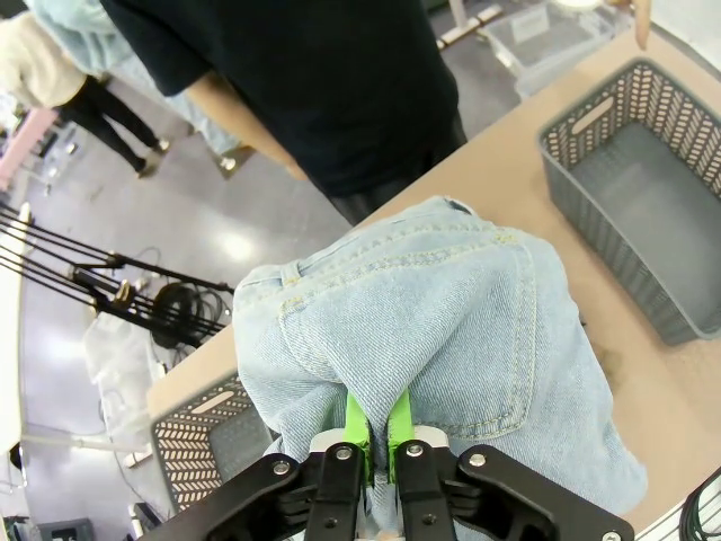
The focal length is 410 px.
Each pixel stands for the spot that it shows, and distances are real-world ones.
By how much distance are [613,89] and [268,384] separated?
52.4 centimetres

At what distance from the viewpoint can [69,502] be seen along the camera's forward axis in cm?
202.8

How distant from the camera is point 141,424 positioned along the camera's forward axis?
1.80 m

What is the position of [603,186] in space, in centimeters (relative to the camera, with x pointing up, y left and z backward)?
(11.8, -32.9, -48.0)

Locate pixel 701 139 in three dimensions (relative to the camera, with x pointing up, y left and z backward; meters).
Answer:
(0.172, -0.435, -0.370)

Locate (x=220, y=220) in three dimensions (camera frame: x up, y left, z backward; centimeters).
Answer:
(28.4, 74.7, -207.7)

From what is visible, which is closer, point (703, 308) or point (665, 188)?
point (703, 308)

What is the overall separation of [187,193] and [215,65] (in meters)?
1.97

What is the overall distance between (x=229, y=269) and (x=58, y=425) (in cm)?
195.4

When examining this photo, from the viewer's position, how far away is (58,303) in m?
2.67

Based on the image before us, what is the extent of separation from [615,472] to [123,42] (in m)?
1.85

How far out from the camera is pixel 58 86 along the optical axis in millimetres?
1735

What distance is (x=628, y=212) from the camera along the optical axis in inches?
17.97

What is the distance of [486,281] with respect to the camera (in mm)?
151

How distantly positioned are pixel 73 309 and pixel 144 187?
107.6 cm

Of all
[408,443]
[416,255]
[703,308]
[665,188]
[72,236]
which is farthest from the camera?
[72,236]

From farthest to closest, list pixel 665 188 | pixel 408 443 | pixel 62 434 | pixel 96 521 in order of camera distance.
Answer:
pixel 62 434
pixel 96 521
pixel 665 188
pixel 408 443

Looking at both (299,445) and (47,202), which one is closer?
(299,445)

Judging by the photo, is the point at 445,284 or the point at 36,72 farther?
the point at 36,72

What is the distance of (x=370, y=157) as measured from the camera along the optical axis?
69.5 centimetres

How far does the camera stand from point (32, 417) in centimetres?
247.1

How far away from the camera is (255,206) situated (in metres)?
1.99

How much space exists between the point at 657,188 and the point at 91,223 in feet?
11.29
